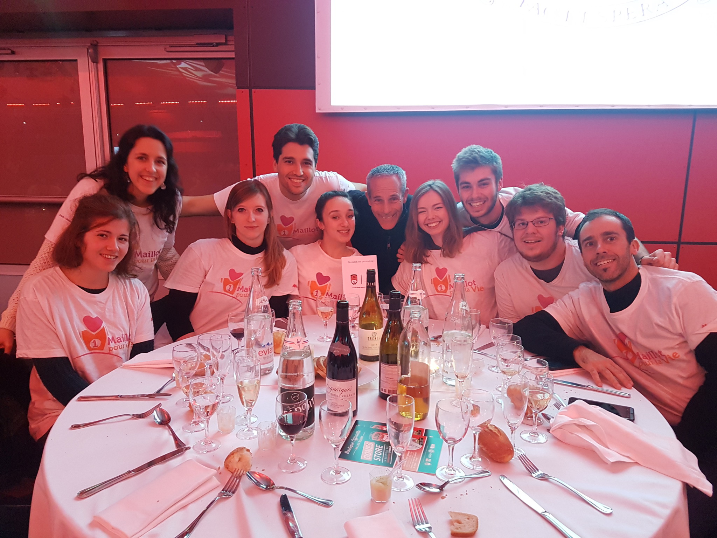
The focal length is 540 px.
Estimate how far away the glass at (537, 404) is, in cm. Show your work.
Opposite edges: (541, 372), (532, 443)
Actual size ≈ 17.0 cm
Apparent size = √((541 − 532)² + (443 − 372)²) = 72 px
Distance = focal length × actual size / apparent size = 540 × 17.0 / 72 = 127.5 cm
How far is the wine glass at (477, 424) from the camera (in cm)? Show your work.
Opposite edges: (478, 388), (476, 470)
Actual size ≈ 17.8 cm
Apparent size = √((478 − 476)² + (470 − 388)²) = 82 px
Distance = focal length × actual size / apparent size = 540 × 17.8 / 82 = 117.2 cm
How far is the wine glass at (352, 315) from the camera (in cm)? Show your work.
Opposite edges: (350, 293), (356, 337)
Actual size ≈ 16.9 cm
Apparent size = √((356 − 350)² + (337 − 293)²) = 44 px
Distance = focal length × actual size / apparent size = 540 × 16.9 / 44 = 207.4 cm
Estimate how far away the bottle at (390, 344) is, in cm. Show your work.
Opposite edges: (395, 290), (385, 399)
Actual size ≈ 30.1 cm
Apparent size = √((395 − 385)² + (399 − 290)²) = 109 px
Distance = focal length × actual size / apparent size = 540 × 30.1 / 109 = 149.1 cm
